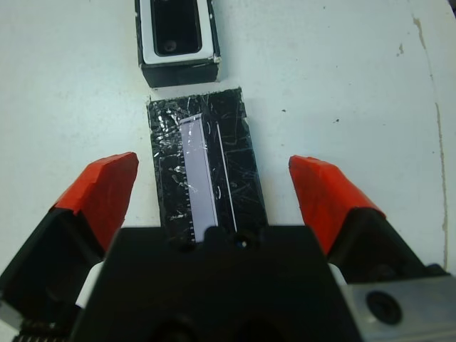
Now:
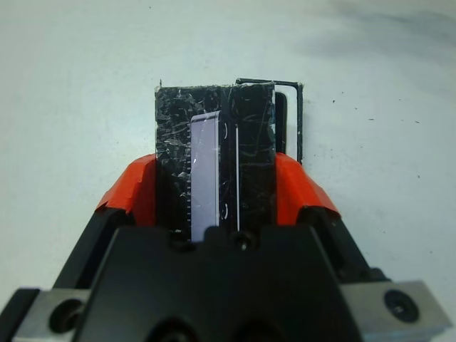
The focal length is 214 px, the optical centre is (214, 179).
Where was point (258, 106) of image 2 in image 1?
moved
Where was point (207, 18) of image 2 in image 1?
out of view
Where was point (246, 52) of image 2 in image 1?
out of view
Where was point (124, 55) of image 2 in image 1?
out of view
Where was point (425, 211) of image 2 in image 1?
[332, 36]
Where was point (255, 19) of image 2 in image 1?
out of view
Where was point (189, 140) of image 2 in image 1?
moved
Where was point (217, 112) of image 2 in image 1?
moved
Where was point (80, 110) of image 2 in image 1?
out of view
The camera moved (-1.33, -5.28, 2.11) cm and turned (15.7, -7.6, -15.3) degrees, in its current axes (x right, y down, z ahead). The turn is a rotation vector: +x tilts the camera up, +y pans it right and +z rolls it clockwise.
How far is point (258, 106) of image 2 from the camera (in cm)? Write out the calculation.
In image 1: it moved, so can't triangulate
Depth: about 10.8 cm
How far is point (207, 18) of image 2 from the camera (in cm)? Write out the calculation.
In image 1: out of view, so can't triangulate
Depth: about 23.8 cm
